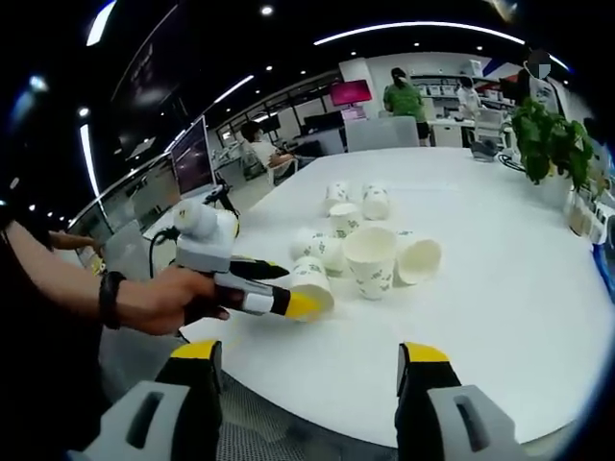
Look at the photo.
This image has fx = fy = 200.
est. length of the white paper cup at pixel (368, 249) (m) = 0.10
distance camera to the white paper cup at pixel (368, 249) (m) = 0.25
